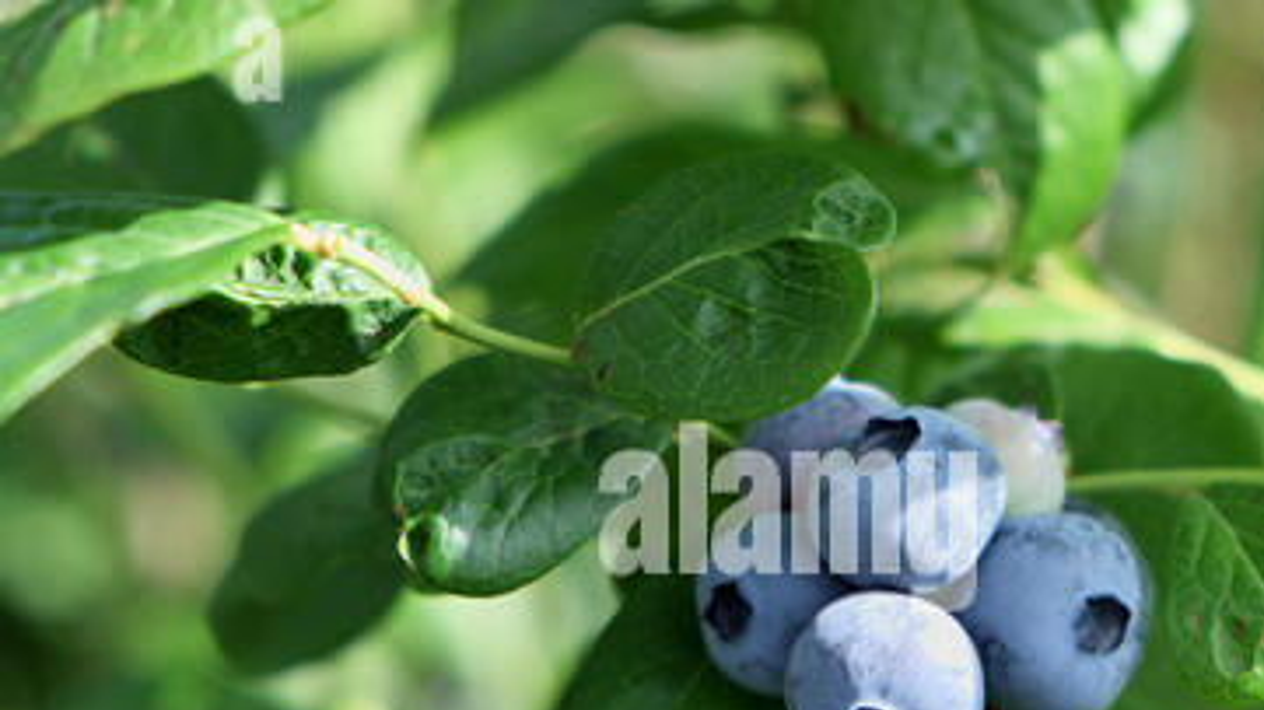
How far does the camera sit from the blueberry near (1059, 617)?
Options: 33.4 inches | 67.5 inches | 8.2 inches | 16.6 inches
8.2 inches
